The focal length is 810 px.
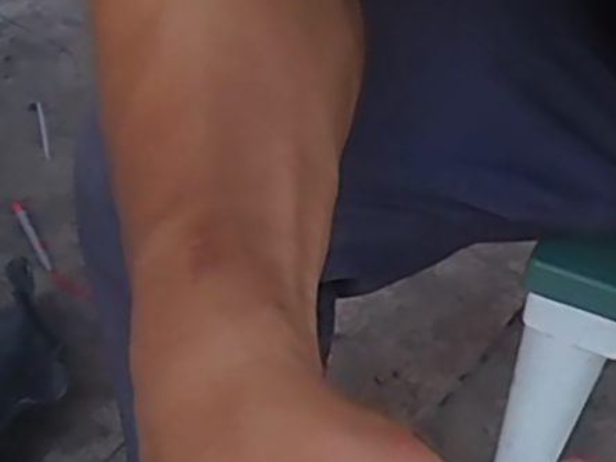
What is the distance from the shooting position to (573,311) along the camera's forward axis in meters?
0.50

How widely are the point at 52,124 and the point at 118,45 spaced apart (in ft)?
2.81

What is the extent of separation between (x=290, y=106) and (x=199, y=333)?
8.6 cm

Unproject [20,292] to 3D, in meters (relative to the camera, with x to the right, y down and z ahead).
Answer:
(-0.279, 0.059, 0.764)

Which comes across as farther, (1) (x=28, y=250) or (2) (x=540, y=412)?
(1) (x=28, y=250)

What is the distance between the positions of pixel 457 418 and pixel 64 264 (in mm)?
447

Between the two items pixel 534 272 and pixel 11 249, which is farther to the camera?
pixel 11 249

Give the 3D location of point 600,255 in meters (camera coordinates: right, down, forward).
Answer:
(0.169, 0.015, 0.480)

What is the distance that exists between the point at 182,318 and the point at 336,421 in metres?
0.04

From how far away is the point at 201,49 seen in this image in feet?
0.74

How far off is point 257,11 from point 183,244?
0.09 m

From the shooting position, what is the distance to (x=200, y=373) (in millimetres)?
163

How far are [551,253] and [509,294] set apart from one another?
371mm

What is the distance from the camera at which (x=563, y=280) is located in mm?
486

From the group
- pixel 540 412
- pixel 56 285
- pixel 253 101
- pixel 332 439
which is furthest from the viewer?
pixel 56 285

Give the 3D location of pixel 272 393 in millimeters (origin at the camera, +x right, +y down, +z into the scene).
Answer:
(-7, 32, 157)

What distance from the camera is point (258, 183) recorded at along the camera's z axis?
205 mm

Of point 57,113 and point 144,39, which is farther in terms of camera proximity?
point 57,113

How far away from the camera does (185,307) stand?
0.566 ft

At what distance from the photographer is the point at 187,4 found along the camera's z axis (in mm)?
231

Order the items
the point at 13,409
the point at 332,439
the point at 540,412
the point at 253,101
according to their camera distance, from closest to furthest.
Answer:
1. the point at 332,439
2. the point at 253,101
3. the point at 540,412
4. the point at 13,409

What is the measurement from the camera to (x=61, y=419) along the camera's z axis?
2.389 ft

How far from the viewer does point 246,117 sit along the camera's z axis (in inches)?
8.59
